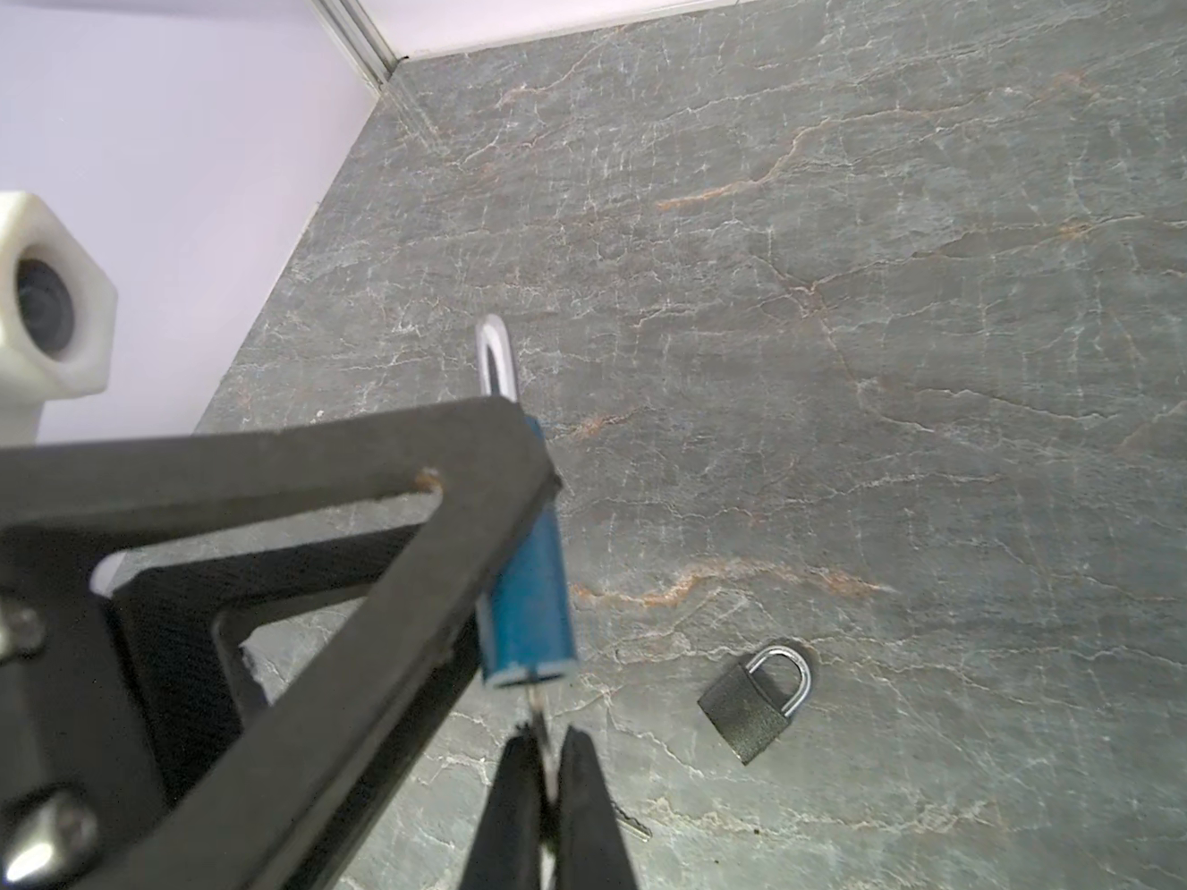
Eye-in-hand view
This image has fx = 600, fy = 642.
Input: Please compare the grey padlock near (751, 700) and the blue padlock near (529, 596) and say which is nearer to the camera.
Output: The blue padlock is in front.
Input: Length of the grey padlock near (751, 700)? Round it.
Output: Maybe 2 inches.
